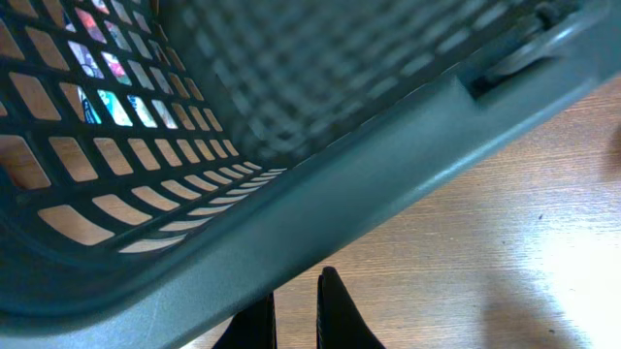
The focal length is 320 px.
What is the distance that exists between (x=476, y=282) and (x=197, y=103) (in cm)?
33.3

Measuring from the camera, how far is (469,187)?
320mm

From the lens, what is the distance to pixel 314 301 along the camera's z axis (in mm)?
348

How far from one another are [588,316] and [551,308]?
0.109 ft

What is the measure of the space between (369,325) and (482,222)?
0.16 meters

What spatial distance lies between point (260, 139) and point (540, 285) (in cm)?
31.8

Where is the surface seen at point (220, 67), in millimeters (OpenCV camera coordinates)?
(-93, -111, 323)

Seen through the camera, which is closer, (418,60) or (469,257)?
(418,60)

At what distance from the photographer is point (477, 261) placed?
1.055 feet

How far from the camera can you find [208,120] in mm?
301

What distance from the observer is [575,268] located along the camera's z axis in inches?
12.11

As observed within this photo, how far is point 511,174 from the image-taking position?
31.3 cm

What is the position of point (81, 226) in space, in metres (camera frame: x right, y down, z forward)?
(-0.286, 0.063, 0.387)

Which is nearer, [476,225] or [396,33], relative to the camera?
[396,33]

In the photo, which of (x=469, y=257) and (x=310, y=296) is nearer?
(x=469, y=257)

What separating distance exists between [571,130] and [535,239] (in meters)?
0.11

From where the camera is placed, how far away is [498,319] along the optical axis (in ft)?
1.05

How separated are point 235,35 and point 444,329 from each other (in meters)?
0.38

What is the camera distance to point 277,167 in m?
0.31

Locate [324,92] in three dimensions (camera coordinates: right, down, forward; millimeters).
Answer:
(13, -81, 309)

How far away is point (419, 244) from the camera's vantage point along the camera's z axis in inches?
12.97
